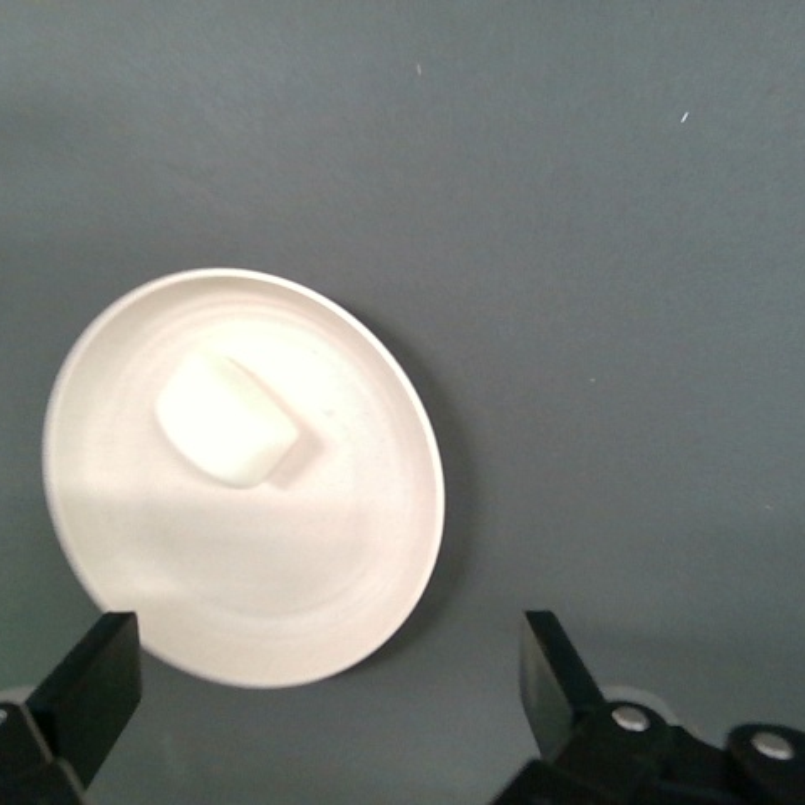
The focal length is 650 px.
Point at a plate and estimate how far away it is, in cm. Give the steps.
Location: (238, 579)
Endpoints: (84, 332), (402, 621)
Span in pixels = √((402 - 84)² + (621 - 332)²) = 430 px
Physical span ≈ 19.7 cm
Distance = focal length × physical span / span in pixels = 650 × 19.7 / 430 = 29.8 cm
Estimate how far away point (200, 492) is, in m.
0.323
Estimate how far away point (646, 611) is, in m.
0.290
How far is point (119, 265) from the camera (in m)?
0.321
